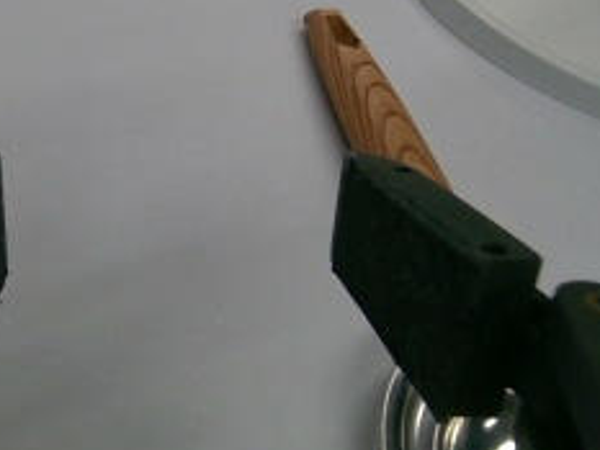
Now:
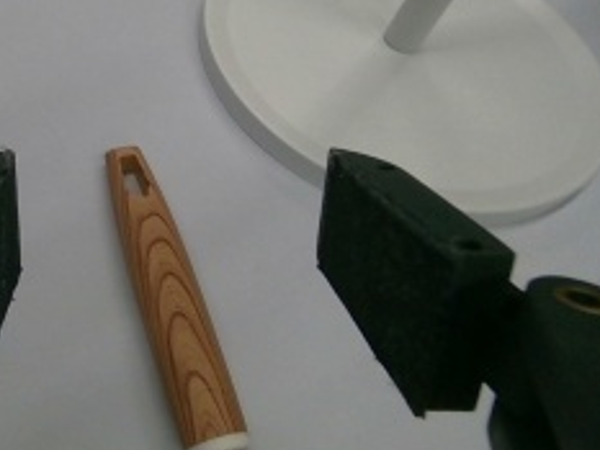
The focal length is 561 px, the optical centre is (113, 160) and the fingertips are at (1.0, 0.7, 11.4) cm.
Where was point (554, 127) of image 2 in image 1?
out of view
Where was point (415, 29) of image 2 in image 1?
out of view
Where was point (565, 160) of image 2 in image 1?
out of view
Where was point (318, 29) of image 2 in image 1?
out of view
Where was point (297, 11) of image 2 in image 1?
out of view
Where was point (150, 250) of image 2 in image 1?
[369, 92]
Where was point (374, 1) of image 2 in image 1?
out of view
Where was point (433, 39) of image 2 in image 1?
out of view
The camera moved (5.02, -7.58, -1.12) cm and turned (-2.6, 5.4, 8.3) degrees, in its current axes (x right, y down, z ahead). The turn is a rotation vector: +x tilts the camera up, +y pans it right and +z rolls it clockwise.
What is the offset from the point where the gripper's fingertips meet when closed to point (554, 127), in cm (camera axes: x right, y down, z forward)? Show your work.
Same point in image 1: out of view, so can't triangulate
Estimated depth ~ 27.2 cm
Right of the camera ~ 21.7 cm
Down from the camera ~ -1.6 cm
Offset = (right, down, depth) - fingertips = (21.7, -1.6, 27.2) - (1.0, 0.7, 11.4) = (20.7, -2.3, 15.8) cm
Is that point where the fingertips would close? no
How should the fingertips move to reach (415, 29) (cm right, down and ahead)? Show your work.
Same point in image 1: out of view, so can't triangulate
Estimated depth ~ 28.2 cm
Right of the camera = (x - centre x) * depth / focal length = (415 - 113) * 28.2 / 561 = 15.2 cm
Down from the camera = (y - centre y) * depth / focal length = (29 - 160) * 28.2 / 561 = -6.6 cm
Offset = (right, down, depth) - fingertips = (15.2, -6.6, 28.2) - (1.0, 0.7, 11.4) = (14.2, -7.3, 16.8) cm
Is that point where the fingertips would close? no
